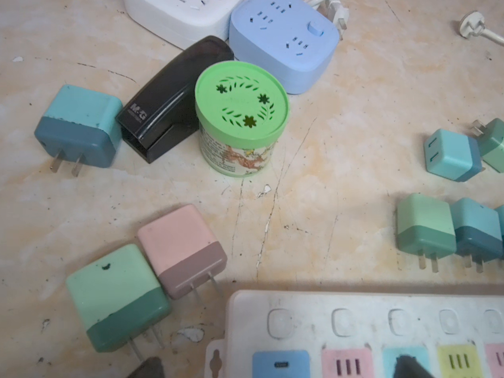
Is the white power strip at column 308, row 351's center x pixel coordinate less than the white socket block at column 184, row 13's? no
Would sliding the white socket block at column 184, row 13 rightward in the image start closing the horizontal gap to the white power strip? yes
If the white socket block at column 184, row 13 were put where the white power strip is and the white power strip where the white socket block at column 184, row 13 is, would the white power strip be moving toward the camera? no
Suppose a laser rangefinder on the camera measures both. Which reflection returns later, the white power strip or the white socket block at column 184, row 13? the white socket block
